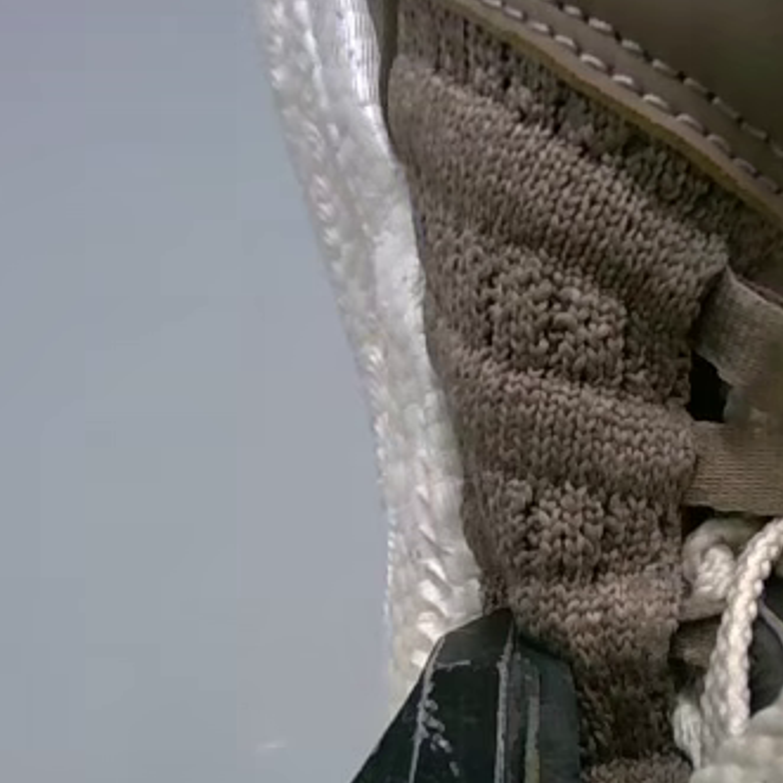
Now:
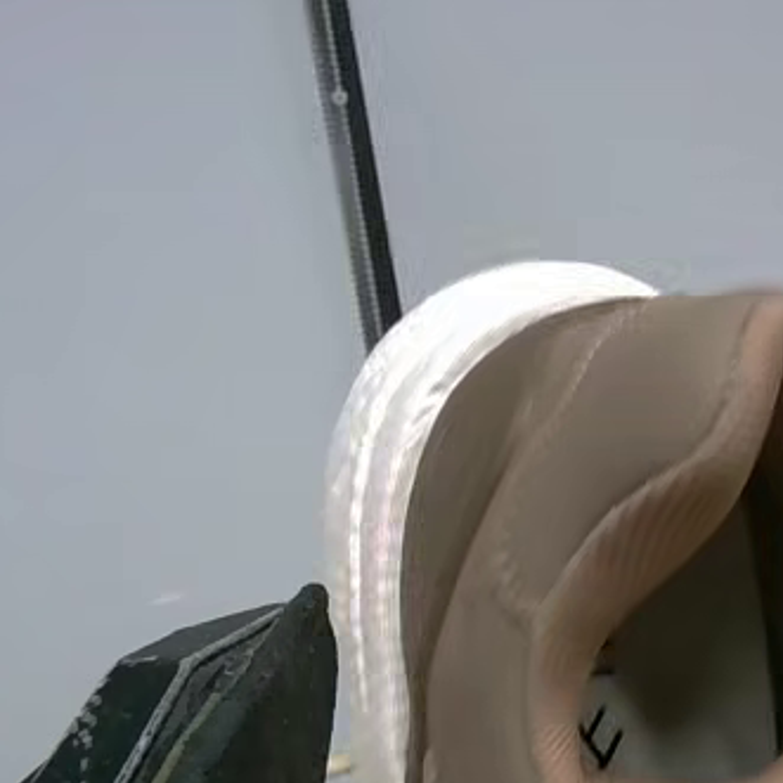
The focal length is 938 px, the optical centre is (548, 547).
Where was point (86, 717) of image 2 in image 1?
on the gripper
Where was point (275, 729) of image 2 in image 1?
on the gripper
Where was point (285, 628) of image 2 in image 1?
on the gripper
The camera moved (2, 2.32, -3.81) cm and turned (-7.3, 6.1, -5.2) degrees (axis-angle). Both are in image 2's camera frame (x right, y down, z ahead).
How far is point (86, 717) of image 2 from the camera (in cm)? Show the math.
Same point in image 1: it moves with the camera, so can't triangulate
Estimated depth ≈ 6.9 cm
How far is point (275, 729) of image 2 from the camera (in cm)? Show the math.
Same point in image 1: it moves with the camera, so can't triangulate
Estimated depth ≈ 8.0 cm
